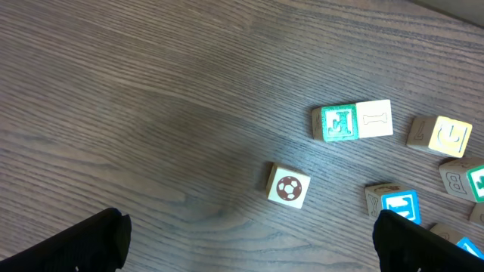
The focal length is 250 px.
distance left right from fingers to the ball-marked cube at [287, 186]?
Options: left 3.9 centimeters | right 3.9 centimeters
right 3.9 centimeters
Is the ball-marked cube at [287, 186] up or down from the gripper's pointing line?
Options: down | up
down
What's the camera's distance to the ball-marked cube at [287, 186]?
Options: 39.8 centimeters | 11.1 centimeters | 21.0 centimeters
21.0 centimeters
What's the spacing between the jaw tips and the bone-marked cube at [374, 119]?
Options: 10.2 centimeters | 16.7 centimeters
16.7 centimeters
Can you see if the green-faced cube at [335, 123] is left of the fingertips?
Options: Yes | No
No
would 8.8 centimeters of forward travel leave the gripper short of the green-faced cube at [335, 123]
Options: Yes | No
Yes
